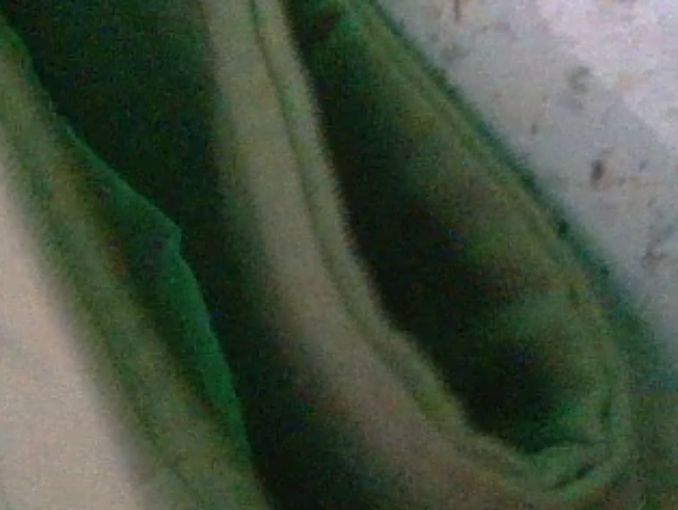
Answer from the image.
How far is point (x=439, y=467) away from point (x=590, y=163) (m)?
0.029 m.

Based on this photo, what's the distance between point (x=409, y=61) and point (x=568, y=7) (m)?
0.016 m.

How far does point (x=409, y=61) lie from the point of view of this shot (m)?
0.080 m.

which is deeper point (x=281, y=474) or point (x=568, y=7)
Point (x=281, y=474).

What's the z-distance of point (x=616, y=323) from the camera (m)?
0.075 m.

What's the as-the-crow-flies distance from point (x=281, y=474) to point (x=616, y=323) (m)?
0.039 m.

what is distance of point (x=439, y=467) to the camera
Measure in m.
0.075 m.

